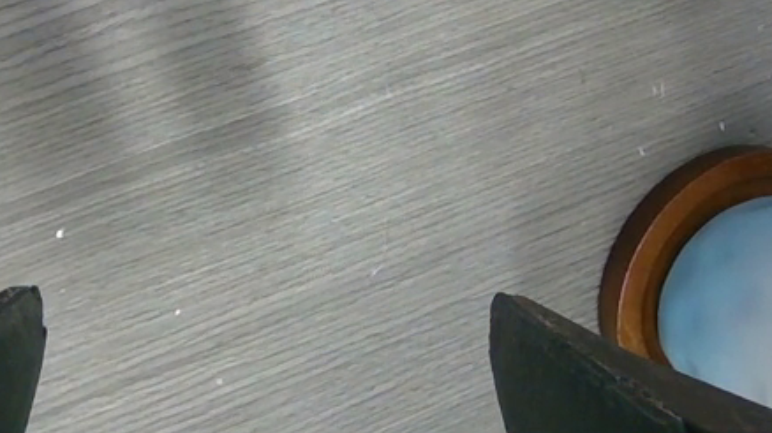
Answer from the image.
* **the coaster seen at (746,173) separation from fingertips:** 22 centimetres.
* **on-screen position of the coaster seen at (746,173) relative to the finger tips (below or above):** Above.
